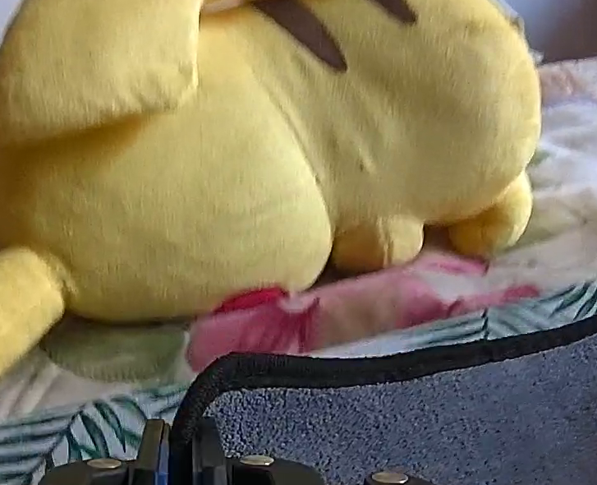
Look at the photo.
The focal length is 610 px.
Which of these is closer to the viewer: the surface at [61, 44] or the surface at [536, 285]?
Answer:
the surface at [61, 44]
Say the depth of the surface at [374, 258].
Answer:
approx. 360 mm
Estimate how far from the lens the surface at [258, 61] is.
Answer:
approx. 332 mm
